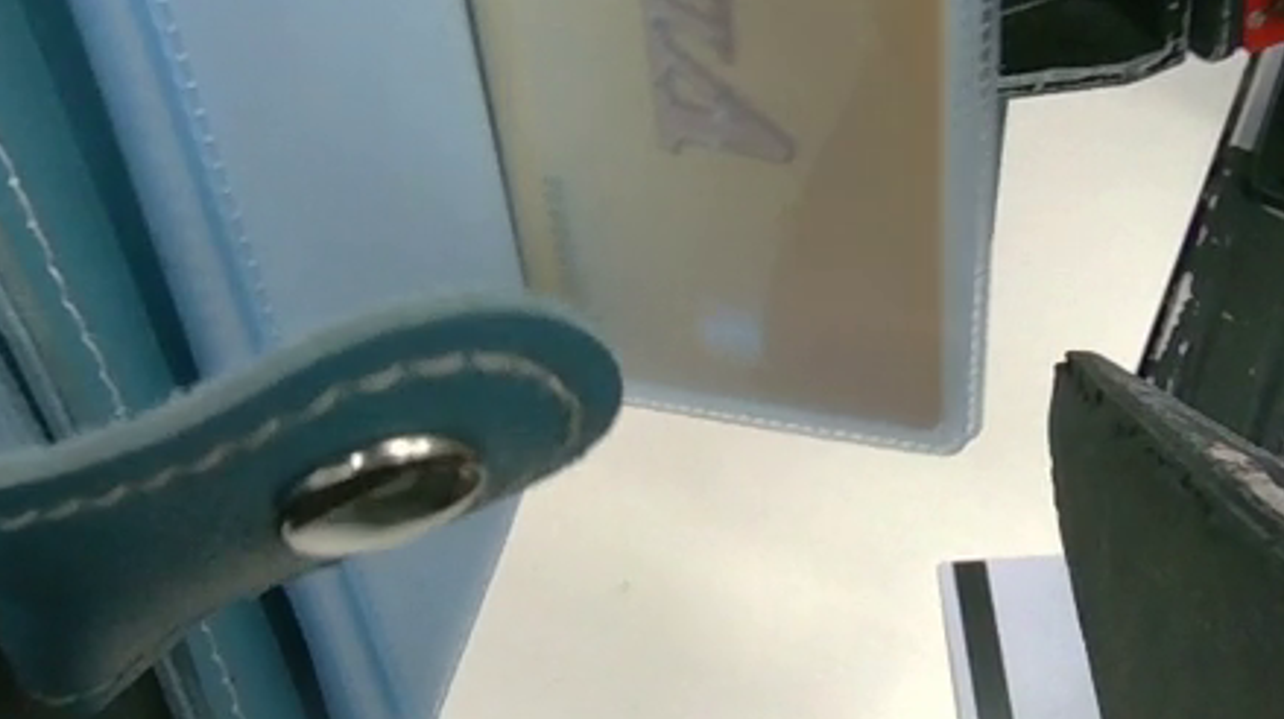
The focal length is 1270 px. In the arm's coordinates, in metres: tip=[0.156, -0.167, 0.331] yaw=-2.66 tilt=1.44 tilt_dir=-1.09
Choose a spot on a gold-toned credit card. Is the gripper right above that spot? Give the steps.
Gold-toned credit card: at (726, 18)
Going straight down, the gripper lands at: (696, 395)
Error right in the picture ~ 0.002 m
Error up in the picture ~ 0.021 m
Picture right, in the arm's axes = (cos(yaw), sin(yaw)) = (cos(-2.66), sin(-2.66)) = (-0.886, -0.463)
Picture up, in the arm's axes = (-sin(yaw), cos(yaw)) = (0.463, -0.886)
Move = error right * picture right + error up * picture up = 0.002 * (-0.886, -0.463) + 0.021 * (0.463, -0.886) = (0.008, -0.020) m
Target = tip + move = (0.156, -0.167) + (0.008, -0.020) = (0.164, -0.187) m
Length of the move = sqrt(0.008**2 + (-0.020)**2) = 0.022 m
Lined up (within 0.02 m)? 0.022 >= 0.02, so no
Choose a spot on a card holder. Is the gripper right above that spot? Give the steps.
Card holder: at (42, 48)
Going straight down, the gripper lands at: (696, 395)
Error right in the picture ~ -0.045 m
Error up in the picture ~ -0.010 m, after correcting for the viewing angle (in raw pixels, the point is above the landing spot)
Picture right, in the arm's axes = (cos(yaw), sin(yaw)) = (cos(-2.66), sin(-2.66)) = (-0.886, -0.463)
Picture up, in the arm's axes = (-sin(yaw), cos(yaw)) = (0.463, -0.886)
Move = error right * picture right + error up * picture up = -0.045 * (-0.886, -0.463) + (-0.010) * (0.463, -0.886) = (0.035, 0.030) m
Target = tip + move = (0.156, -0.167) + (0.035, 0.030) = (0.191, -0.137) m
Length of the move = sqrt(0.035**2 + 0.030**2) = 0.046 m
Lined up (within 0.02 m)? 0.046 >= 0.02, so no
